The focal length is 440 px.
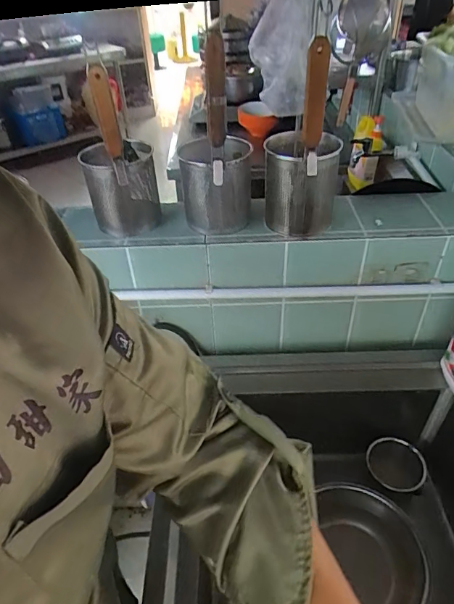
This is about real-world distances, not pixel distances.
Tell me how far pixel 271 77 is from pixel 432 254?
2.849 feet

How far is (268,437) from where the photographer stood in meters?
0.34

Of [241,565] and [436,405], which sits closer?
[241,565]

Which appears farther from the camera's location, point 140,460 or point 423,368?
point 423,368

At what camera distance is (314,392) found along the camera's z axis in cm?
85.5

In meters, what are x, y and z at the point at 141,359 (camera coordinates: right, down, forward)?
(-0.059, 0.039, 0.299)

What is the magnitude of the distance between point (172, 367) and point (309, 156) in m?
0.48

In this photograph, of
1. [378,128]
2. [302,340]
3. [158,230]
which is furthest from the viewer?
[378,128]

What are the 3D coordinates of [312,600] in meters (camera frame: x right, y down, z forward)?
(0.057, 0.201, 0.295)

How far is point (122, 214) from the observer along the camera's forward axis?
0.84 meters

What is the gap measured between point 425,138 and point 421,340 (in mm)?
479

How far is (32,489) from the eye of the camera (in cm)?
20.2

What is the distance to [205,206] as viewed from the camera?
814 mm

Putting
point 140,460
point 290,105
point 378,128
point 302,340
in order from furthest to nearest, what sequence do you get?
point 290,105 > point 378,128 > point 302,340 > point 140,460

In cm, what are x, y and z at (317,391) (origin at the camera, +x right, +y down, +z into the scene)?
(17.6, 17.5, 85.4)

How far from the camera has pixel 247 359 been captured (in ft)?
3.02

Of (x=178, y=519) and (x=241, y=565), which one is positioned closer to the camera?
(x=241, y=565)

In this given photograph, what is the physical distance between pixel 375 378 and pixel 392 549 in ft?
1.04

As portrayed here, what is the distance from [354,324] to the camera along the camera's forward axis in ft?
3.01

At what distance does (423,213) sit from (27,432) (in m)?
0.80

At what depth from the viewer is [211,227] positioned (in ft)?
2.75

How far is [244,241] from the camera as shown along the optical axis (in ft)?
2.63

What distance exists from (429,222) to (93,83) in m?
0.61
